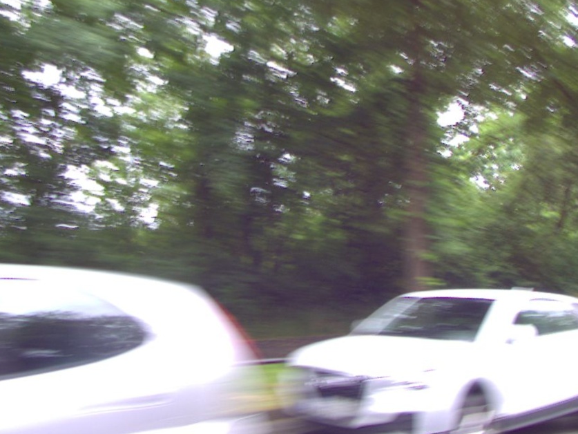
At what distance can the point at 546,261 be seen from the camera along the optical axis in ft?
86.7

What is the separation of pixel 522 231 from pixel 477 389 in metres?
22.2

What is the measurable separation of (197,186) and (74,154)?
350 centimetres

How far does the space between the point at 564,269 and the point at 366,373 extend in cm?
2580

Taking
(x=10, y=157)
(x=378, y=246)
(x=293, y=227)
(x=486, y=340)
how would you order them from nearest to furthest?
1. (x=486, y=340)
2. (x=10, y=157)
3. (x=378, y=246)
4. (x=293, y=227)

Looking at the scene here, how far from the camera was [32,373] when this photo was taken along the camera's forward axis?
3.97 metres

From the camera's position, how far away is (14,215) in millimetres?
13661

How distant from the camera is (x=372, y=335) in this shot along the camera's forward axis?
6798mm

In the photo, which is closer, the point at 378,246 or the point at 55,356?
the point at 55,356

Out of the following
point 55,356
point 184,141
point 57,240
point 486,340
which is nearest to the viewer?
point 55,356

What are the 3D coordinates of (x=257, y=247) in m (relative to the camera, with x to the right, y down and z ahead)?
(-1.07, 1.00, 22.74)

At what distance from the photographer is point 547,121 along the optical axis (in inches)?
815

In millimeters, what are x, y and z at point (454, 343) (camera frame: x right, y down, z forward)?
(1476, 1091, 6220)

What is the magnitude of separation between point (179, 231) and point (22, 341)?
13.9 meters

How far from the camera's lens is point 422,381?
18.7 feet

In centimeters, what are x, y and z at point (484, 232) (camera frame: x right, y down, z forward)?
(761, 63, 2777)

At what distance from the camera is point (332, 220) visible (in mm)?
22241

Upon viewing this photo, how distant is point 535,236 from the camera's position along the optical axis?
27950mm

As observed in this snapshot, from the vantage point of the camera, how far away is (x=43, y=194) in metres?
14.2

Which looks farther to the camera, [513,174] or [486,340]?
[513,174]

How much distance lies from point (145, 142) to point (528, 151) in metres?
12.8

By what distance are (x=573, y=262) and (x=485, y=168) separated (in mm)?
26893

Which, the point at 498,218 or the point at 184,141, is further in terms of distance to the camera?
the point at 498,218
